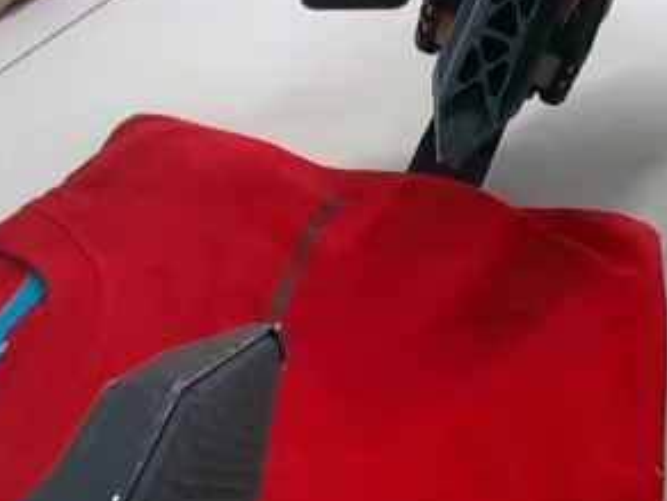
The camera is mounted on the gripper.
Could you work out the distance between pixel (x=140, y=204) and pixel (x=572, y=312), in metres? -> 0.168 m.
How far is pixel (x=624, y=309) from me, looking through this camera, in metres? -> 0.272 m.
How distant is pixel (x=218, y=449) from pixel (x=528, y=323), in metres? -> 0.204 m.
